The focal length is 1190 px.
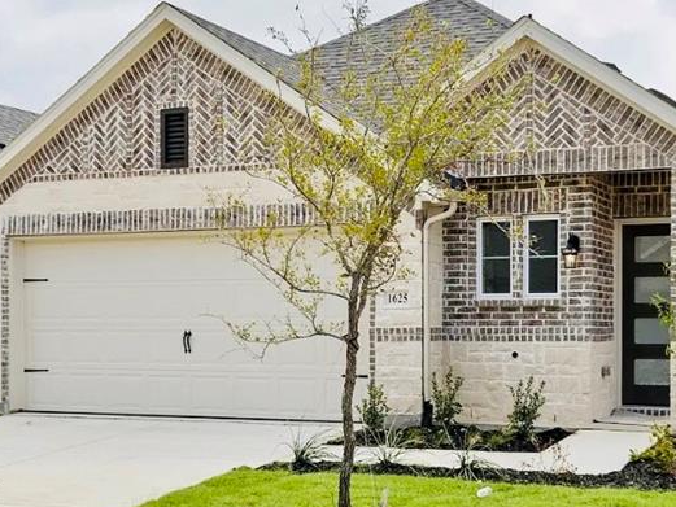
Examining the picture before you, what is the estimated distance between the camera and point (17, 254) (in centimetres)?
1591

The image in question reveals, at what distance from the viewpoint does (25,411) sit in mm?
15832

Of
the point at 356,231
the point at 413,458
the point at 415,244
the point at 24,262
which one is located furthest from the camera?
the point at 24,262

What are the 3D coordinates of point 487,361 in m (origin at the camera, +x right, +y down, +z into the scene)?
(1.72, 1.24, 13.77)

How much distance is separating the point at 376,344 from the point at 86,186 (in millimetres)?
4428

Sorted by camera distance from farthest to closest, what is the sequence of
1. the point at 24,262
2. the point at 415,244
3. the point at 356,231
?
1. the point at 24,262
2. the point at 415,244
3. the point at 356,231

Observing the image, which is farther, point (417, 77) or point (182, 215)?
point (182, 215)

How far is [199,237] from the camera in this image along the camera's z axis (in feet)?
48.6

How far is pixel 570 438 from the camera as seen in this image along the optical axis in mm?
12598

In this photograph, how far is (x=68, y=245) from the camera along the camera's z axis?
15.7 m

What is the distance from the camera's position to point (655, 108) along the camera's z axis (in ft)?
41.7

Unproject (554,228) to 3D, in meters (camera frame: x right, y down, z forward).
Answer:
(2.50, -0.28, 13.66)

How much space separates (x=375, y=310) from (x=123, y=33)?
476 centimetres

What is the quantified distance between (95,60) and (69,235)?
2.26 m

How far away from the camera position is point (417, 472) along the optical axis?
10727 mm

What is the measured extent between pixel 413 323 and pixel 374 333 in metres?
0.49

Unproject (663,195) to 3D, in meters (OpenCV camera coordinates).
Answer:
(3.88, -0.69, 14.02)

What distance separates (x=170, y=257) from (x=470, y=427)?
14.3ft

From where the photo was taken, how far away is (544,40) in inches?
526

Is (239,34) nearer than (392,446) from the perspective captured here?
No

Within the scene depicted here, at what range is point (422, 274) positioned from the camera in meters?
13.5

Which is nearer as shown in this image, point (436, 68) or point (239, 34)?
point (436, 68)

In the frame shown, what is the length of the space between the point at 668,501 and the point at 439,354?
15.7ft
